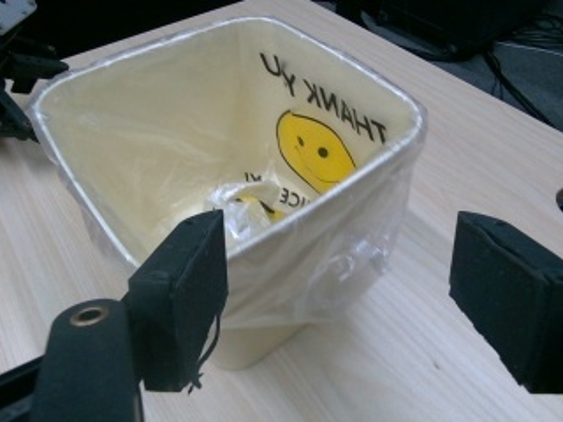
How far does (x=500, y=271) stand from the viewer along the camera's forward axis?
0.077m

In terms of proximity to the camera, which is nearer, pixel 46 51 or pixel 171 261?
pixel 171 261

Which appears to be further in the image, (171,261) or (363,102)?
(363,102)

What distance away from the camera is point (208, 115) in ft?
0.950

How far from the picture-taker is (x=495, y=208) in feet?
1.091

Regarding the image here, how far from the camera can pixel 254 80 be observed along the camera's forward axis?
0.289 metres

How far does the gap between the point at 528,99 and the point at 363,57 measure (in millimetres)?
1357

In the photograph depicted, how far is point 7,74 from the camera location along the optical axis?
37.5 cm

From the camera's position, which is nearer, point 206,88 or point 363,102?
point 363,102

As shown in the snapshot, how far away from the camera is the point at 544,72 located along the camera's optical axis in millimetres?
1596

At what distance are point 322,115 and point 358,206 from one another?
0.104 metres

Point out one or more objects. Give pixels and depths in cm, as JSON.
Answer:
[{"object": "lined bin", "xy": [233, 185], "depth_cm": 28.4}, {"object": "smiley-printed plastic bag", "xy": [197, 132], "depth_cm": 29.3}]

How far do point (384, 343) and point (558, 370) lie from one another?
0.205 m

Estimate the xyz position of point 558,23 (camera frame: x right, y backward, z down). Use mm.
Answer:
(1414, -1850, -958)

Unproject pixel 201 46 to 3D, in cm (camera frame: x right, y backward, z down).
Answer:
(-5.2, -25.6, -10.9)

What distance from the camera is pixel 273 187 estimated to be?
12.49 inches

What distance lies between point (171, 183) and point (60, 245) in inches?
4.33

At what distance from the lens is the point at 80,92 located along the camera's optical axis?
0.734ft
